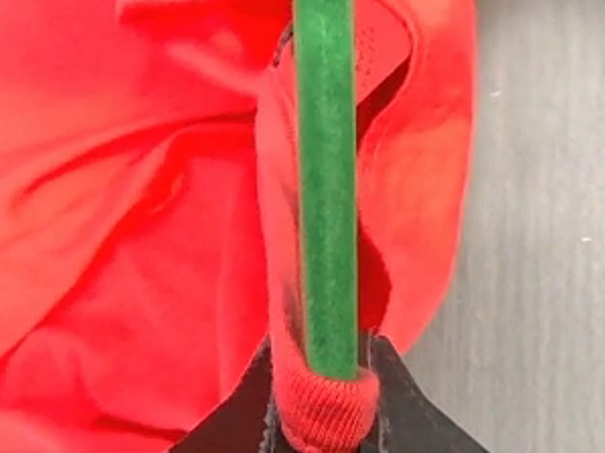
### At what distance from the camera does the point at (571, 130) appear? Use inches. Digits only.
16.7

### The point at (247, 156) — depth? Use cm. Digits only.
45.9

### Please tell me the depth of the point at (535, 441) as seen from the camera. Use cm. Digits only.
42.2

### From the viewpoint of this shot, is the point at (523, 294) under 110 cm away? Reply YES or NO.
YES

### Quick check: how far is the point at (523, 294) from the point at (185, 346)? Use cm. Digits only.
19.2

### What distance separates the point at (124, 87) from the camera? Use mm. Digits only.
486

